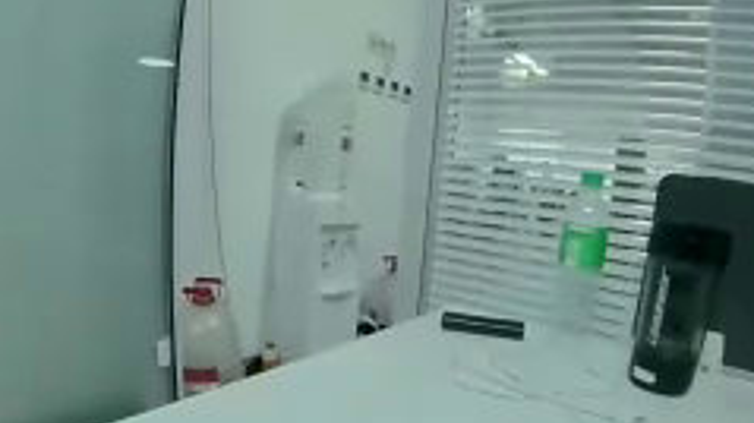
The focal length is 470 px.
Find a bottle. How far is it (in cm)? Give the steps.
Position in the image: (588, 225)
Endpoints: (574, 329), (590, 172)
Span in pixels = √((590 - 574)² + (329 - 172)²) = 158 px
True span ≈ 21.3 cm
Depth = focal length × true span / span in pixels = 470 × 21.3 / 158 = 63.4 cm
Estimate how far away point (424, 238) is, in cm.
82.1
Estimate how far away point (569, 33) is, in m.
0.682
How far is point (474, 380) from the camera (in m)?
0.509
